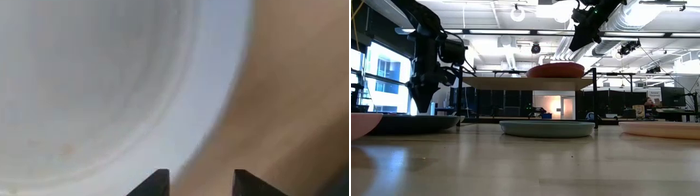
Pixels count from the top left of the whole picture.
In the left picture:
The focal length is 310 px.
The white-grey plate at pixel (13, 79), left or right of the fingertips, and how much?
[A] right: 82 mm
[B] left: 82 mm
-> [B]
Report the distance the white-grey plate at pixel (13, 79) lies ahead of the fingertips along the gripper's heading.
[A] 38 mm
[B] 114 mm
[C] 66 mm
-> [A]
